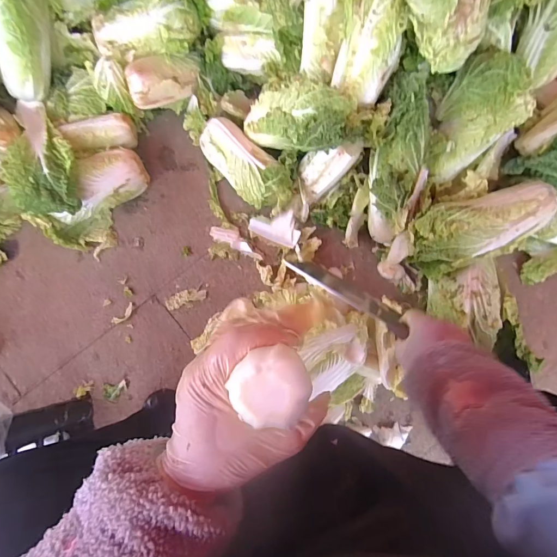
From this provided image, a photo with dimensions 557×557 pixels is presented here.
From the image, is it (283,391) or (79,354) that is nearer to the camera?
(283,391)

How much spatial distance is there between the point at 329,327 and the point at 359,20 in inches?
18.91

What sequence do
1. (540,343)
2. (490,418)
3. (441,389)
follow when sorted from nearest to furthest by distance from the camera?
(490,418) → (441,389) → (540,343)

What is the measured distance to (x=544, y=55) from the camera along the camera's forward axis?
1.937 ft

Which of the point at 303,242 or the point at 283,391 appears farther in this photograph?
the point at 303,242

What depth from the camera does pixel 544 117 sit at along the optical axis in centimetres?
65.1

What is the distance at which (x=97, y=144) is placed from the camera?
2.308ft

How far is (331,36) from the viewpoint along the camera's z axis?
2.069 ft

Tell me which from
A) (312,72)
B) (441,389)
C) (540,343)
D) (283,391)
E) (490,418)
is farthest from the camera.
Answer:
(540,343)

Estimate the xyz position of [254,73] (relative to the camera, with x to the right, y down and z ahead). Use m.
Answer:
(-0.044, -0.381, 0.728)

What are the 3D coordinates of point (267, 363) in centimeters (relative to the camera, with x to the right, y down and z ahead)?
(-0.6, 4.6, 19.7)

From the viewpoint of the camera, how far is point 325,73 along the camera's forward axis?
654 millimetres

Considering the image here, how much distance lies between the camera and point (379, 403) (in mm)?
698

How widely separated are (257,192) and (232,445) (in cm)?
53.9

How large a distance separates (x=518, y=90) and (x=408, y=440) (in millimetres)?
597

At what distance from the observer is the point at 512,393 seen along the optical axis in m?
0.344

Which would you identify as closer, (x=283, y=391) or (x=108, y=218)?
(x=283, y=391)

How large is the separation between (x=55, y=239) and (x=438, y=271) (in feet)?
2.218

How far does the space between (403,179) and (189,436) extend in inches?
21.80

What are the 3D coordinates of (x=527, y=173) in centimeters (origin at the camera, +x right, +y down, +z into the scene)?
(46.1, -19.1, 70.5)

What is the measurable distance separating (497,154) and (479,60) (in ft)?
0.539

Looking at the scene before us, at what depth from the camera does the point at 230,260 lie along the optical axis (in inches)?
29.25

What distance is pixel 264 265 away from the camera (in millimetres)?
728
